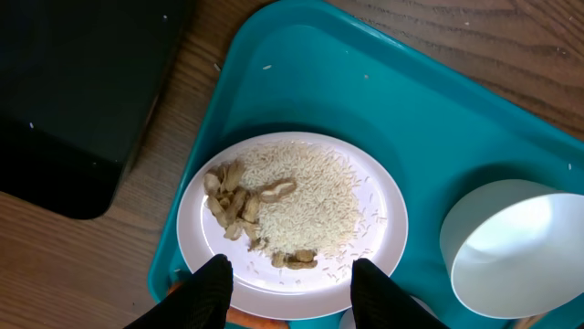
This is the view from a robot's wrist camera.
To slide the white bowl at pixel 512,234 toward the centre of the photo, which side of it should I push, right or left?
A. left
B. right

B.

Would tapping the white bowl at pixel 512,234 from the left move it closer to the middle of the image?
A. yes
B. no

B.

